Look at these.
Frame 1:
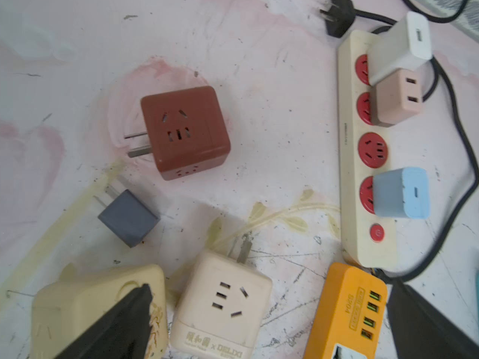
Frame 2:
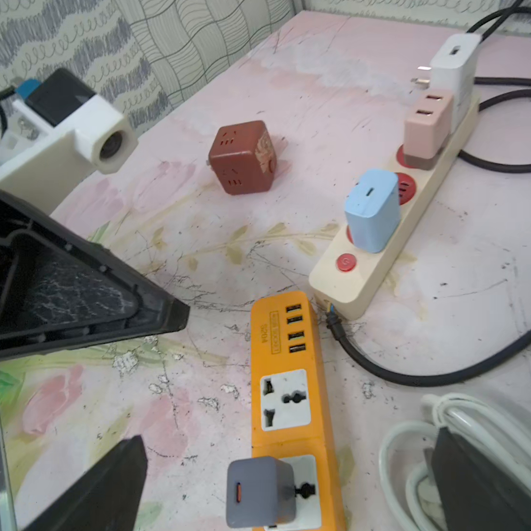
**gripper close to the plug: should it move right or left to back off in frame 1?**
left

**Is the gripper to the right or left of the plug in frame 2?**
left

